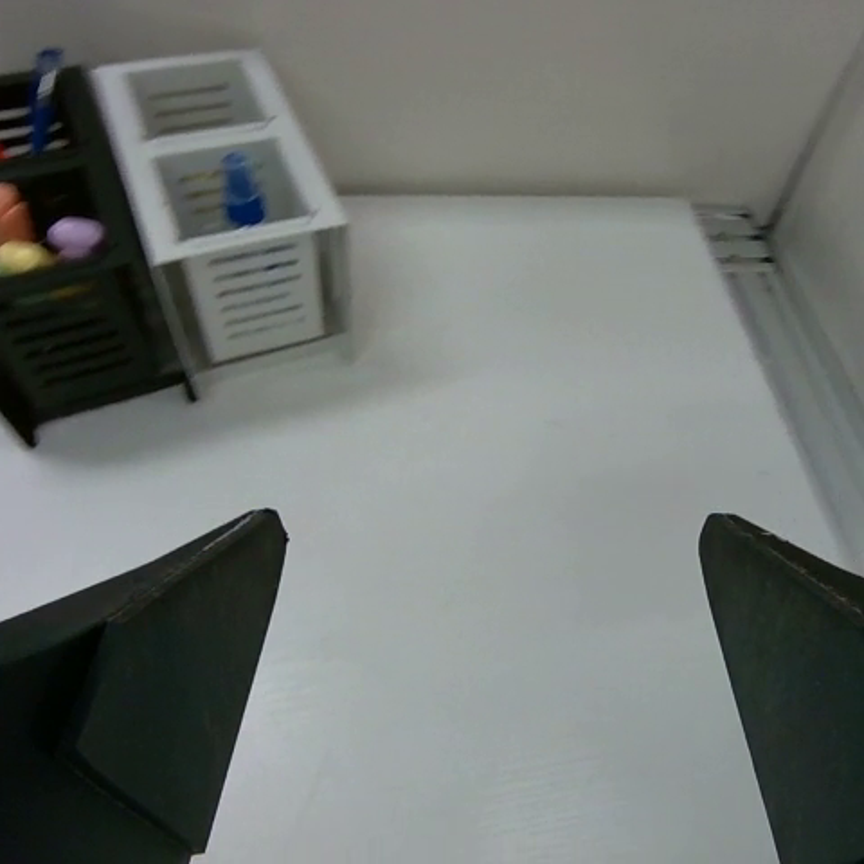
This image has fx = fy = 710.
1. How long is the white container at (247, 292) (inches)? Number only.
8.1
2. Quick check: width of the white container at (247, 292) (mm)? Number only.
109
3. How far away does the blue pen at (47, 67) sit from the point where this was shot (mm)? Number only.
433
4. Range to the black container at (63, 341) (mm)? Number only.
397
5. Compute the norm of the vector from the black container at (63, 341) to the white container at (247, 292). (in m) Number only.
0.104
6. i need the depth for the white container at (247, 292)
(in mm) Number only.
422
